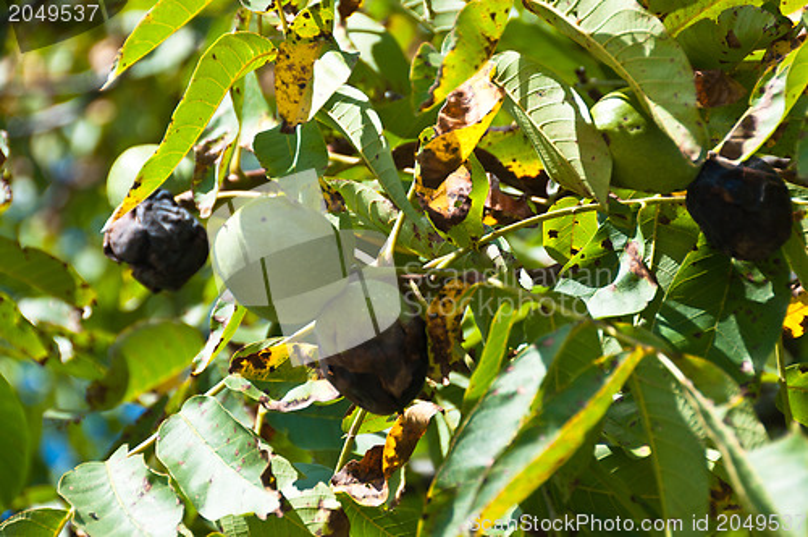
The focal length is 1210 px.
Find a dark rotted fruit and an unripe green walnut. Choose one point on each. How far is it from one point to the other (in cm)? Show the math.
Dark rotted fruit: pixel (375, 356), depth: about 39.1 cm
Unripe green walnut: pixel (281, 259), depth: about 42.2 cm
Gap in the image plane: about 4.6 cm
Depth gap = 42.2 - 39.1 = 3.1 cm
Total distance = sqrt(gap in the image plane^2 + depth gap^2) = sqrt(4.6^2 + 3.1^2) = 5.5 cm
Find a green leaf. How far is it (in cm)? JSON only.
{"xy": [197, 109], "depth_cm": 41.9}
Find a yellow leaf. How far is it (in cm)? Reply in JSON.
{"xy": [270, 359], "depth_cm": 43.5}
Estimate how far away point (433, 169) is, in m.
0.39
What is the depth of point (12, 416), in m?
0.54
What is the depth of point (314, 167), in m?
0.45
